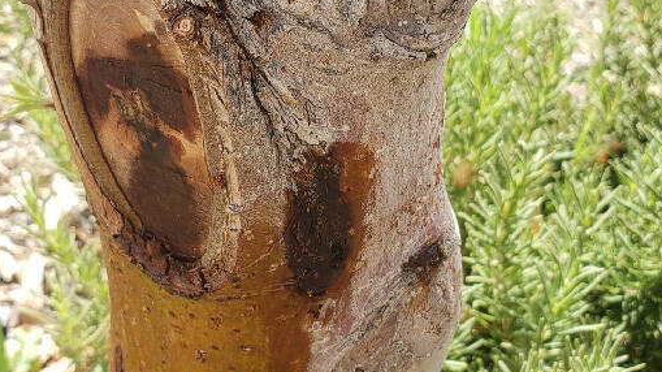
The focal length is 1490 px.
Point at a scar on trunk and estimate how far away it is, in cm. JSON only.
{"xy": [142, 109], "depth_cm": 52.7}
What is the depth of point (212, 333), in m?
0.544
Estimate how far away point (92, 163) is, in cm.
55.2
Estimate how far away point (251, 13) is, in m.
0.496
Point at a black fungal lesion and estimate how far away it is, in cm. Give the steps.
Pixel: (317, 224)
Opposite edges: (315, 295), (319, 148)
Apparent size = sqrt((319 - 315)^2 + (295 - 148)^2) = 147 px
Real size ≈ 5.2 cm
Depth = focal length * real size / apparent size = 1490 * 5.2 / 147 = 52.7 cm
